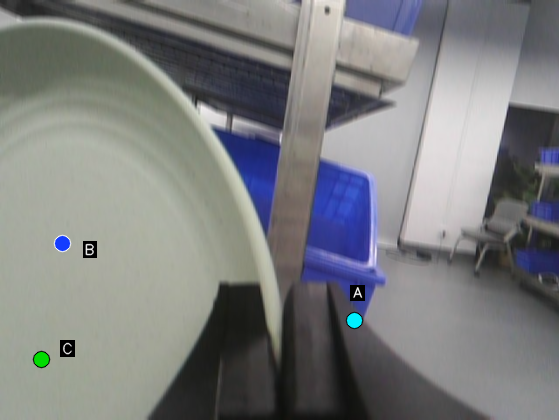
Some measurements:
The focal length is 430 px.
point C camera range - 6.3 inches
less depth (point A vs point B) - point A
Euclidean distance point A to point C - 5.0 inches
